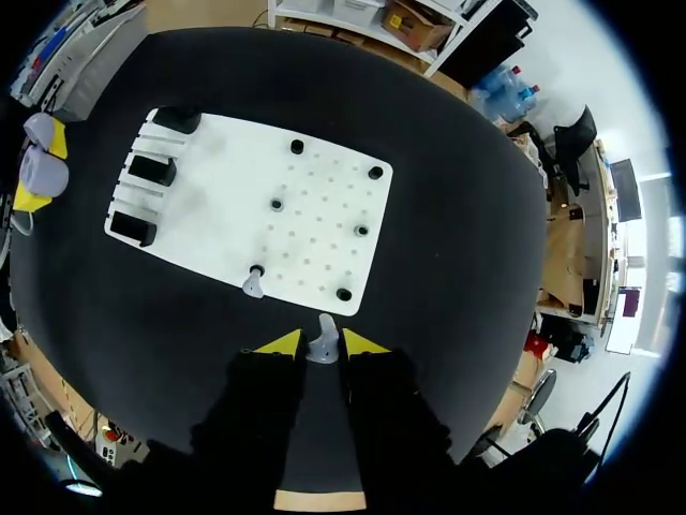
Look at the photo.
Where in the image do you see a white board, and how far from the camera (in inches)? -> (215, 193), 7.4 in
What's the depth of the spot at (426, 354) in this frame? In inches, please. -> 9.0 in
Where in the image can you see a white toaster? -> I can't spot any white toaster.
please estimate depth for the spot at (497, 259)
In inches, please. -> 10.0 in
